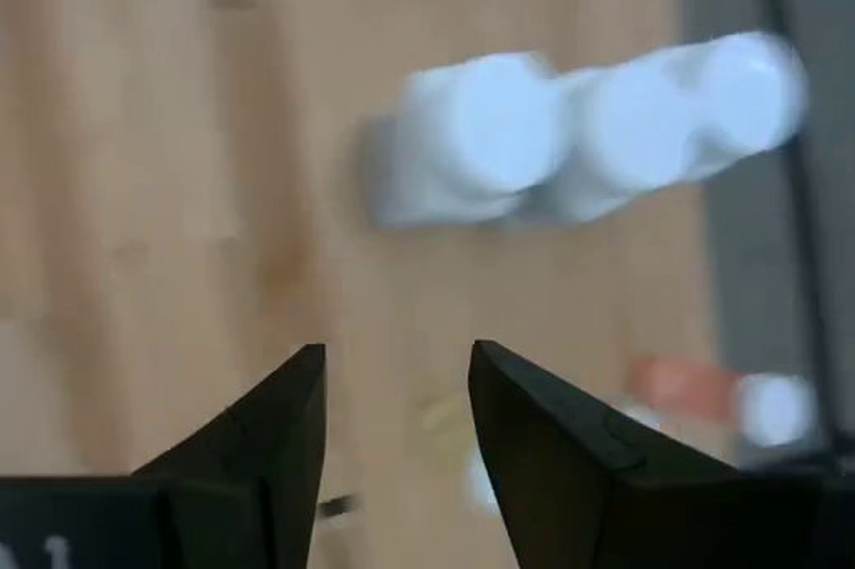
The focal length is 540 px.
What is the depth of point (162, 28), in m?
0.340
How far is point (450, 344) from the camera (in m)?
0.391
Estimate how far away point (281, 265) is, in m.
0.360
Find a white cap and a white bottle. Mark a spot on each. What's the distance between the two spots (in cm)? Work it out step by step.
White cap: at (774, 396), depth ≈ 20.1 cm
White bottle: at (741, 73), depth ≈ 16.4 cm
Difference across the image ≈ 11.5 cm
Depth difference = 20.1 - 16.4 = 3.7 cm
Straight-line distance = √(difference across the image² + depth difference²) = √(11.5² + 3.7²) = 12.1 cm
